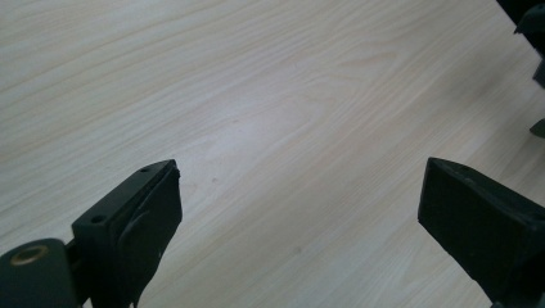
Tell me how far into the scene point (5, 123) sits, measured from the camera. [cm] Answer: About 19.2 centimeters.
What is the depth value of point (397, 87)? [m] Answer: 0.277 meters.
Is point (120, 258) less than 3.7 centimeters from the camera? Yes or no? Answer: No
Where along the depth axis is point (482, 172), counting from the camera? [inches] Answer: Around 11.0 inches.
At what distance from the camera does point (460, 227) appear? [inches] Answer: Around 3.1 inches.
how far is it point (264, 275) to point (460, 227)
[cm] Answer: Around 16.2 centimeters.
